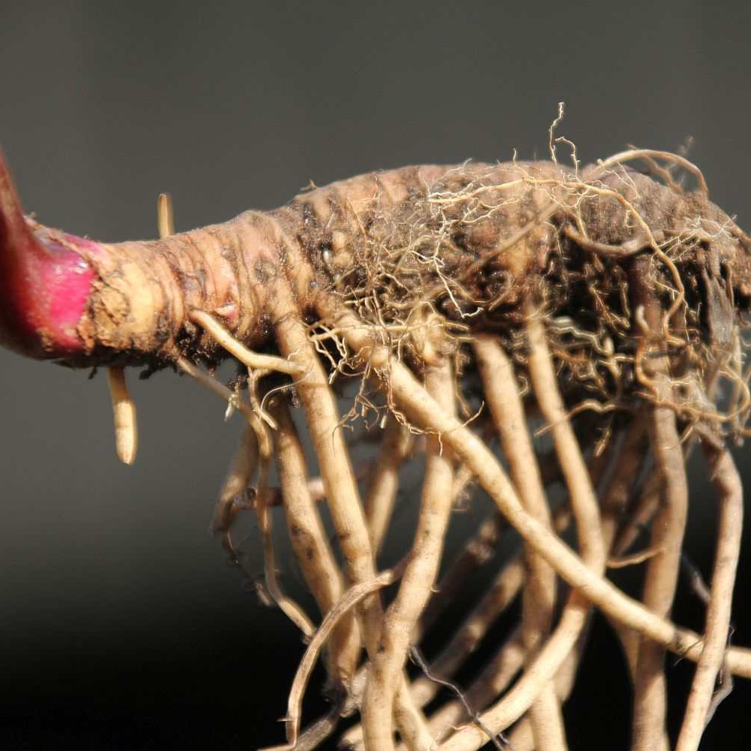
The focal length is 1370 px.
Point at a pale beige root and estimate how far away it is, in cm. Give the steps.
Location: (312, 543)
Opposite edges: (273, 396), (345, 689)
Span in pixels = √((345 - 273)² + (689 - 396)²) = 302 px
Actual span ≈ 2.7 cm
Depth = focal length × actual span / span in pixels = 1370 × 2.7 / 302 = 12.2 cm
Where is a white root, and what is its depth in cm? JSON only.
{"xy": [122, 415], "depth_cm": 11.5}
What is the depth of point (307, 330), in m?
0.122
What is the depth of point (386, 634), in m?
0.117
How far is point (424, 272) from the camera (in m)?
0.122
